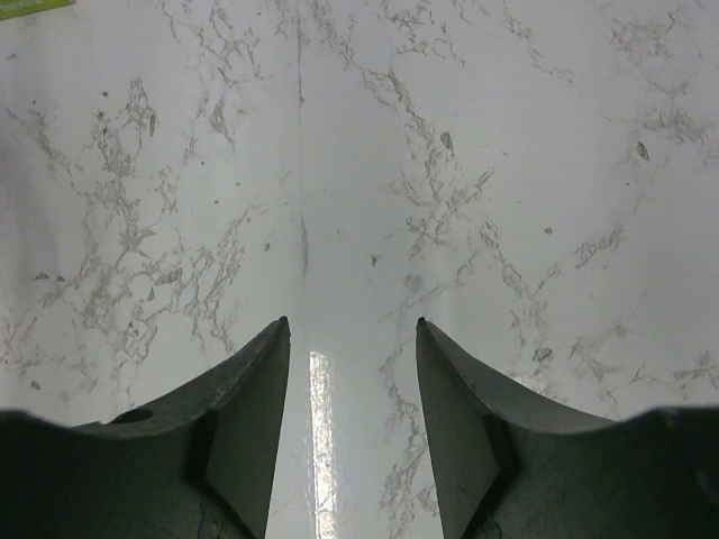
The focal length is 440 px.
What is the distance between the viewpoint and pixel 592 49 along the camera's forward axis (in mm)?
305

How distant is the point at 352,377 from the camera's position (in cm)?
30.6

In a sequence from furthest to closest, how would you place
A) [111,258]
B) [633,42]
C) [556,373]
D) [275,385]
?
[111,258] → [633,42] → [556,373] → [275,385]

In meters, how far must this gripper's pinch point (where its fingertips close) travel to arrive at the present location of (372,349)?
0.162

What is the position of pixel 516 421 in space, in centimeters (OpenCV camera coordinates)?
(2.5, 2.4, 6.9)

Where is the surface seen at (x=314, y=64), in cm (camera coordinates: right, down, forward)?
(-3.5, -16.5, 35.1)

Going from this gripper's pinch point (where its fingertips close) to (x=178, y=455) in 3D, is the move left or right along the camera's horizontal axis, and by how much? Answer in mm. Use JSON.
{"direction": "left", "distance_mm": 22}

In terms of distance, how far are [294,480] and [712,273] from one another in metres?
0.302

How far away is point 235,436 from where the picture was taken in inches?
3.28

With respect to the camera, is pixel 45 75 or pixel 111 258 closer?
pixel 111 258

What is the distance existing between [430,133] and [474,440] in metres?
0.279

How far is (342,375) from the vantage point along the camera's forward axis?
0.308 meters

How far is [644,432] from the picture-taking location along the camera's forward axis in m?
0.037

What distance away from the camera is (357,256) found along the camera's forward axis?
0.319 meters

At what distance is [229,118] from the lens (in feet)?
1.182

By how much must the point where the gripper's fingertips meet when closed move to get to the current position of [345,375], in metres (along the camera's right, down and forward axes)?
(-0.006, 0.053, 0.159)

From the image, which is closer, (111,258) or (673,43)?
(673,43)

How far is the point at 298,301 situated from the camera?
1.061 ft

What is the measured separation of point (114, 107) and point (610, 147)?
404mm

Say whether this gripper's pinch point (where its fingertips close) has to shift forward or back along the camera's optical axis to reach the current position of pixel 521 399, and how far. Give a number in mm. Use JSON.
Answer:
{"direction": "back", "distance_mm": 66}

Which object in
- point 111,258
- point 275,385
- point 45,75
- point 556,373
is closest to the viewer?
point 275,385

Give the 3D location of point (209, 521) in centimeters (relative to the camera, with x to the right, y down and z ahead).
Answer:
(-2.4, 4.1, 7.2)

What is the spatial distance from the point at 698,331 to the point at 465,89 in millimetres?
221

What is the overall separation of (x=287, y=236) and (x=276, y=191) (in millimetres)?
37

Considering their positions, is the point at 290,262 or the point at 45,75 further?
the point at 45,75

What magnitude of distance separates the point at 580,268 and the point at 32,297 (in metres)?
0.437

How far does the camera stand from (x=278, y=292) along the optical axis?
32.8 cm
